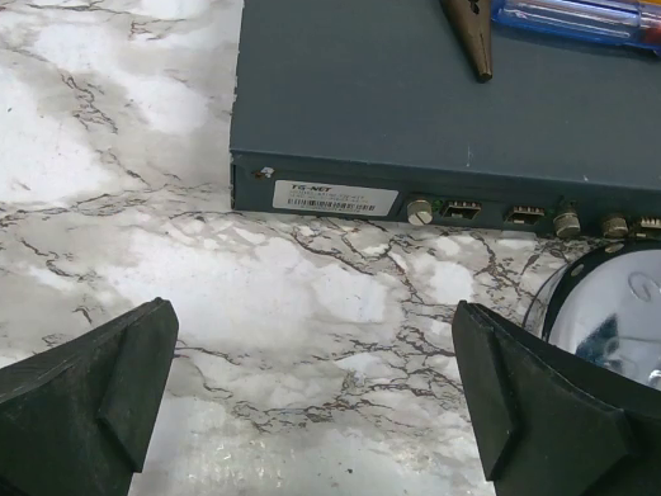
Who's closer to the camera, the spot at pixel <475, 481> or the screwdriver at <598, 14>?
The spot at pixel <475, 481>

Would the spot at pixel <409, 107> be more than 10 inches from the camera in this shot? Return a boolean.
False

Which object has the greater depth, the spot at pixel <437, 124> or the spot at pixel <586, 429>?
The spot at pixel <437, 124>

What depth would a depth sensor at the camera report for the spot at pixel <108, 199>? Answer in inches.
8.2 inches

